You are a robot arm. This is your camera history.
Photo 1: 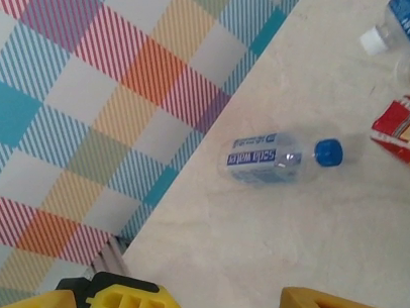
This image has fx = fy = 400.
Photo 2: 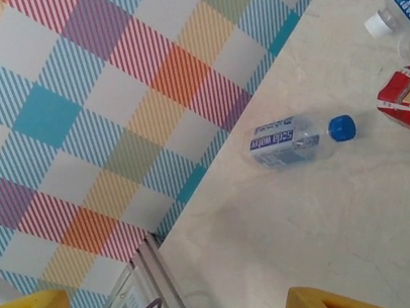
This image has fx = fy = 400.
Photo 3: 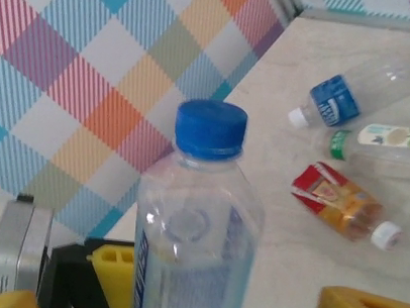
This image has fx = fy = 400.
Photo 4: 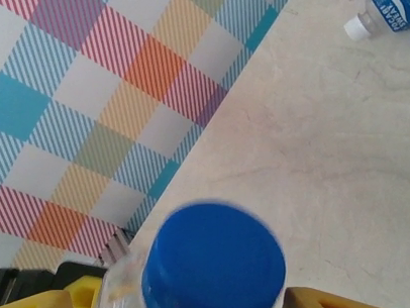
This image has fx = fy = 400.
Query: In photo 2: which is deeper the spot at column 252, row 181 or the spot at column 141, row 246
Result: spot at column 141, row 246
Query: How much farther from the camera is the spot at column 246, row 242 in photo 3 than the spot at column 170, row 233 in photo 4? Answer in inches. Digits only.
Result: 3.9
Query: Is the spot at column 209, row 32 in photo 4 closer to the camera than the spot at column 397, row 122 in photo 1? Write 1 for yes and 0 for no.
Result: 0
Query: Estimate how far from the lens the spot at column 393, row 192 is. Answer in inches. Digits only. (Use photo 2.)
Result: 18.2
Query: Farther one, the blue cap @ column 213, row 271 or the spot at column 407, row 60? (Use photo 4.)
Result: spot at column 407, row 60
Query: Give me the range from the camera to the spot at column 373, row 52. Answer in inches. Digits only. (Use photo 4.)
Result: 21.0
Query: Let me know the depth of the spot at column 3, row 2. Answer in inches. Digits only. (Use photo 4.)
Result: 21.4
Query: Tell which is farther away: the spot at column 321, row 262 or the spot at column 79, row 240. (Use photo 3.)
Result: spot at column 79, row 240
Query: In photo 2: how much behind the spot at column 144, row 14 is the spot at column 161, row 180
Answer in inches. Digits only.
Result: 5.2
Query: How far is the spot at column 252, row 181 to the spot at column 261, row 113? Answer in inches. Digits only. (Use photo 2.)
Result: 5.0
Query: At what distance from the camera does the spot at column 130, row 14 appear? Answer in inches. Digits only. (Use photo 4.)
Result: 25.1
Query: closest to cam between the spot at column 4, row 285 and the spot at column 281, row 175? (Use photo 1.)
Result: spot at column 281, row 175
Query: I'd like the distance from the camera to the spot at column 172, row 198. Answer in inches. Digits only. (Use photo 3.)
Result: 6.9
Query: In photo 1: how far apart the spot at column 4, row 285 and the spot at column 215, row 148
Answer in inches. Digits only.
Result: 18.2
